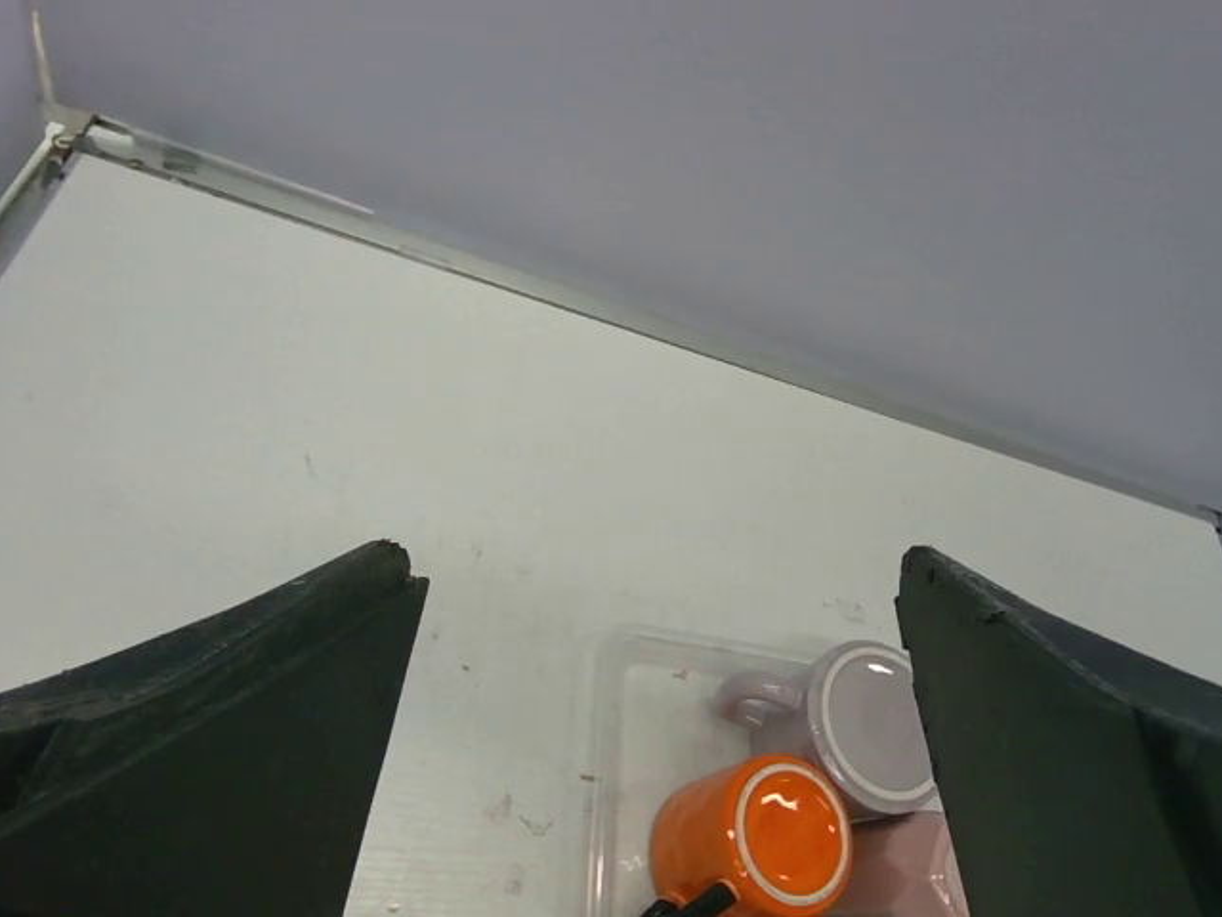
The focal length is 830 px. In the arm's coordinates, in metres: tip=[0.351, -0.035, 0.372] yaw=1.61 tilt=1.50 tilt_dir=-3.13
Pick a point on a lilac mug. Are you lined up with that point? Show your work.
Lilac mug: at (835, 717)
Spot straight below the gripper: (362, 863)
Offset right in the picture: about 0.235 m
Offset up in the picture: about 0.086 m
Picture right, in the arm's axes = (cos(yaw), sin(yaw)) = (cos(1.61), sin(1.61)) = (-0.039, 0.999)
Picture up, in the arm's axes = (-sin(yaw), cos(yaw)) = (-0.999, -0.039)
Move = offset right * picture right + offset up * picture up = 0.235 * (-0.039, 0.999) + 0.086 * (-0.999, -0.039) = (-0.095, 0.231) m
Goal = tip + move = (0.351, -0.035) + (-0.095, 0.231) = (0.256, 0.196) m
Distance to move = sqrt((-0.095)^2 + 0.231^2) = 0.250 m
Lined up (within 0.02 m)? 0.250 >= 0.02, so no
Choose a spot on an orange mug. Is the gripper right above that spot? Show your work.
Orange mug: at (749, 826)
Spot straight below the gripper: (362, 863)
Offset right in the picture: about 0.176 m
Offset up in the picture: about 0.020 m
Picture right, in the arm's axes = (cos(yaw), sin(yaw)) = (cos(1.61), sin(1.61)) = (-0.039, 0.999)
Picture up, in the arm's axes = (-sin(yaw), cos(yaw)) = (-0.999, -0.039)
Move = offset right * picture right + offset up * picture up = 0.176 * (-0.039, 0.999) + 0.020 * (-0.999, -0.039) = (-0.027, 0.175) m
Goal = tip + move = (0.351, -0.035) + (-0.027, 0.175) = (0.324, 0.140) m
Distance to move = sqrt((-0.027)^2 + 0.175^2) = 0.177 m
Lined up (within 0.02 m)? 0.177 >= 0.02, so no
